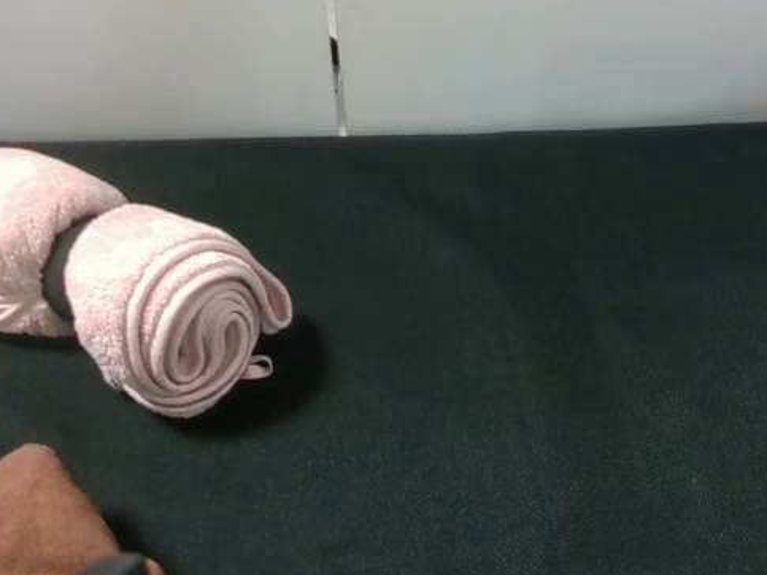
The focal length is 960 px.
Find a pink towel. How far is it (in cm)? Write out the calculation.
Pixel: (173, 302)
Endpoints: (90, 352), (152, 206)
Size in the image = √((152 − 90)² + (352 − 206)²) = 159 px
Physical size ≈ 7.9 cm
Depth = focal length × physical size / size in the image = 960 × 7.9 / 159 = 47.7 cm
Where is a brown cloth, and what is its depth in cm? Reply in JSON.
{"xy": [46, 532], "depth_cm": 37.3}
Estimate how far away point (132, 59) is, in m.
0.628
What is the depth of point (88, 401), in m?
0.489
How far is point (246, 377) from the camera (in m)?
0.498
